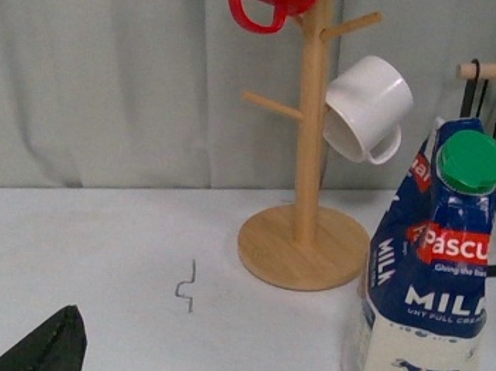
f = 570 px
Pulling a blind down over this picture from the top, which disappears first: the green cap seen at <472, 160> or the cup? the cup
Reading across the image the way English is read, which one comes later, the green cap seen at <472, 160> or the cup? the green cap
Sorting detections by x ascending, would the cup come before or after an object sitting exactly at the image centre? after
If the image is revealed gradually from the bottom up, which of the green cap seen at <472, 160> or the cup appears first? the green cap
